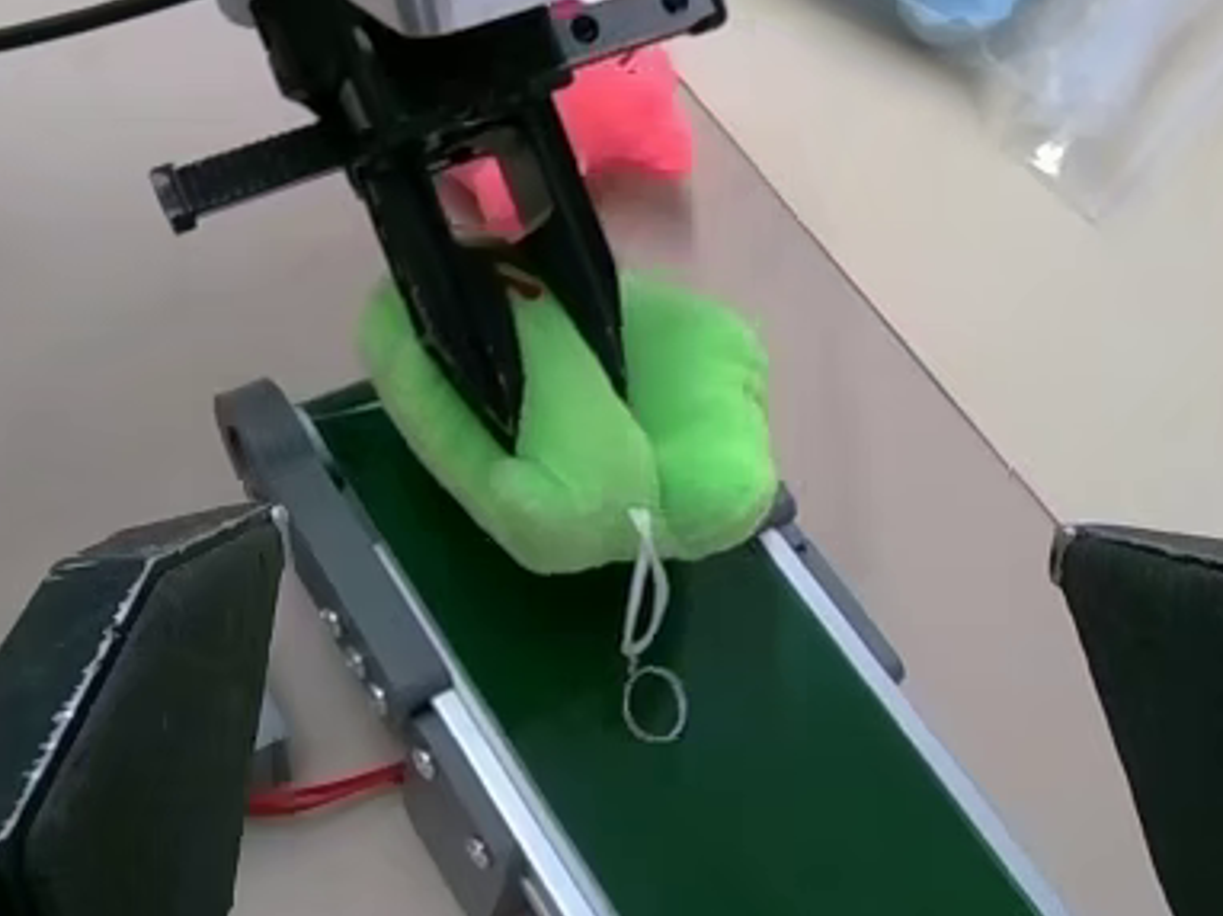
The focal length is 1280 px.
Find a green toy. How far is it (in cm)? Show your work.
Position in the image: (677, 456)
Opposite edges: (400, 429), (765, 420)
Span in pixels = sqrt((765 - 400)^2 + (429 - 420)^2) = 365 px
True span ≈ 7.9 cm
Distance from the camera = focal length * true span / span in pixels = 1280 * 7.9 / 365 = 27.7 cm
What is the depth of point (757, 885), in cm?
25.9
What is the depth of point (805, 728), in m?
0.279
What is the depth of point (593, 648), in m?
0.280
